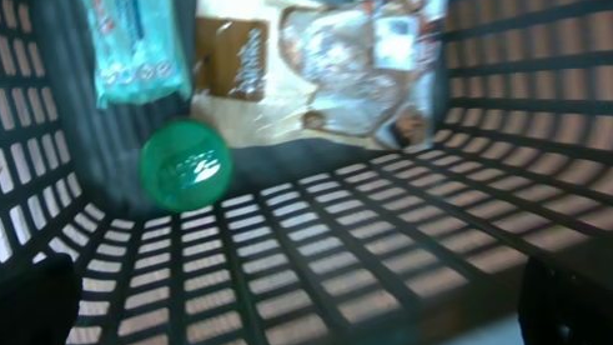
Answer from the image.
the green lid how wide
6.5 centimetres
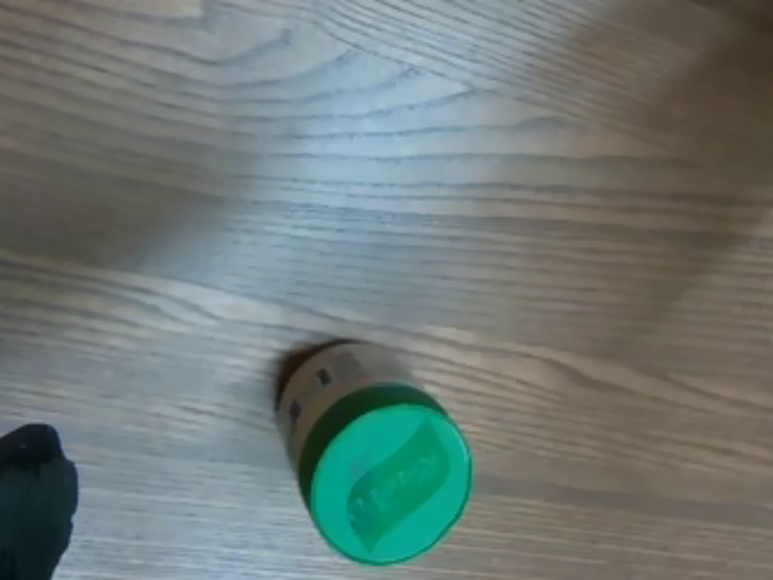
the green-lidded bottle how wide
6.1 centimetres
